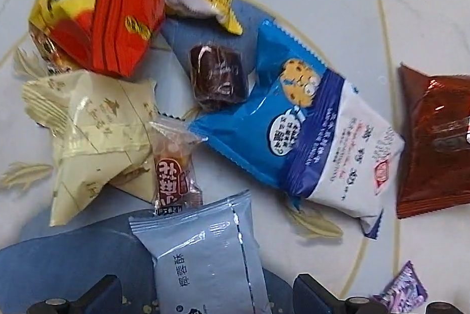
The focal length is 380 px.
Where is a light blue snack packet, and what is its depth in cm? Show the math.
Pixel: (210, 279)
Opposite edges: (156, 294), (262, 269)
Size in the image = √((262 − 156)² + (294 − 269)²) = 109 px
Actual size ≈ 5.5 cm
Distance = focal length × actual size ÷ size in the image = 380 × 5.5 ÷ 109 = 19.2 cm
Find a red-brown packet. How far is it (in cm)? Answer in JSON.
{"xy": [451, 162], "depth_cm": 18.1}
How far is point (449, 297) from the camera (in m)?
0.214
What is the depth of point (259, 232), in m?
0.206
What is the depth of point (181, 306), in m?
0.179
